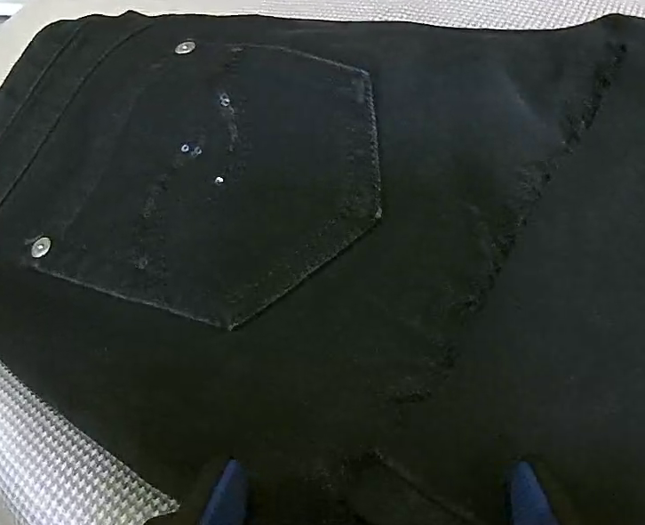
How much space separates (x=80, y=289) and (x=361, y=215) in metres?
0.104

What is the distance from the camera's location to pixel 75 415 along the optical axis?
0.168 m

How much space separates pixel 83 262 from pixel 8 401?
0.063m

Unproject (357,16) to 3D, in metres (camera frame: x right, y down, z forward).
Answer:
(0.015, -0.127, 0.264)

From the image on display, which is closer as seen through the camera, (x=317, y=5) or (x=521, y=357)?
(x=521, y=357)

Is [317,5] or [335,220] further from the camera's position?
[317,5]

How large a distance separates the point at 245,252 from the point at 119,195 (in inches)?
2.61

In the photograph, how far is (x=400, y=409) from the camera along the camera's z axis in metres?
0.135

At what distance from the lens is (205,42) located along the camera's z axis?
0.798 ft

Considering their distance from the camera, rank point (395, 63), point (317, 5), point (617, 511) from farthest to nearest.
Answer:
point (317, 5), point (395, 63), point (617, 511)

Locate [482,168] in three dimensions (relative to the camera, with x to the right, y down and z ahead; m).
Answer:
(0.051, -0.031, 0.170)

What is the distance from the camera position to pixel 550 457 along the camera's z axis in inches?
4.43

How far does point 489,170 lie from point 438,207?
0.070ft

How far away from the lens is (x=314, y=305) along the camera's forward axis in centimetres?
16.3

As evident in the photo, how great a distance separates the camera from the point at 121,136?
225 mm

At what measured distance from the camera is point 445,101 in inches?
7.35

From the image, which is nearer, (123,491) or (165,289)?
(123,491)

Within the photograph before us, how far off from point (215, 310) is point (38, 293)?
0.253 feet

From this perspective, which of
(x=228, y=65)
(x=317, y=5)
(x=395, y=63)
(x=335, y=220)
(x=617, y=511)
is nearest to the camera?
(x=617, y=511)

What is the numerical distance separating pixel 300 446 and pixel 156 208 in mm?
108

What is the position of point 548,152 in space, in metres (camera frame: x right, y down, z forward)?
(0.073, -0.037, 0.166)

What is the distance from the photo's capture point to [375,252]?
167 mm

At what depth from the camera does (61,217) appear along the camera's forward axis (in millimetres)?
208
